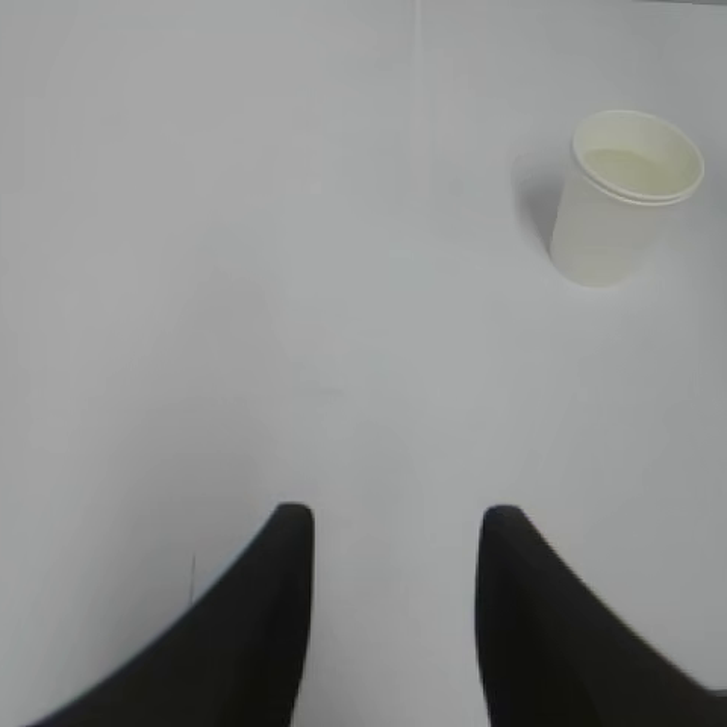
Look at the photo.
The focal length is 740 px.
[request] Does the cup exceed the width that fits between gripper fingers opened to 0.08 m?
[reply] No.
[request] Would the cup need to be nudged right or left to be horizontally centred in the image?
[reply] Left.
